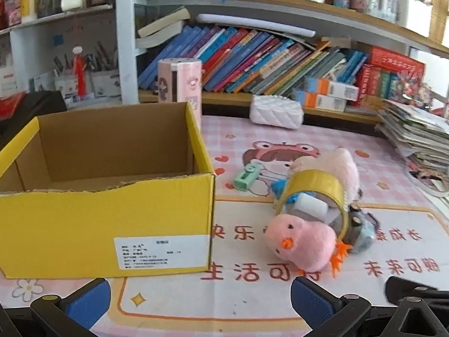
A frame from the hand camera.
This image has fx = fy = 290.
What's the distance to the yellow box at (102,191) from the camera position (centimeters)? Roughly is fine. About 22 cm.
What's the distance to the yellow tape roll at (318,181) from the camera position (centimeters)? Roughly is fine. About 28 cm.
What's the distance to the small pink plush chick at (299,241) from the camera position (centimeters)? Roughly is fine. About 27 cm.
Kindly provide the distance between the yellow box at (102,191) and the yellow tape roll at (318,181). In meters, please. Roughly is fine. About 0.21 m.
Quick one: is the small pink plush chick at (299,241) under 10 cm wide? Yes.
